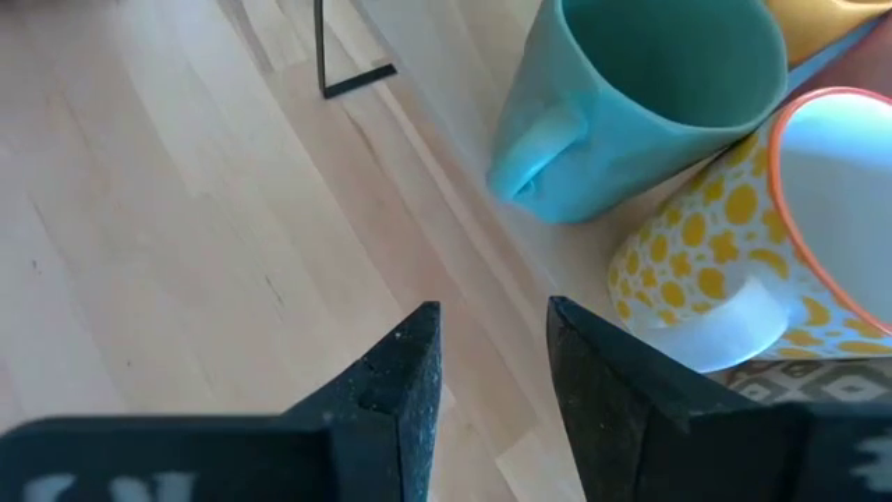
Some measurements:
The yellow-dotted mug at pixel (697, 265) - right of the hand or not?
yep

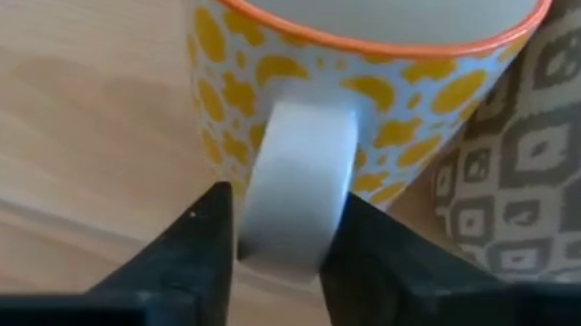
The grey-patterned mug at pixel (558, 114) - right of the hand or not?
yep

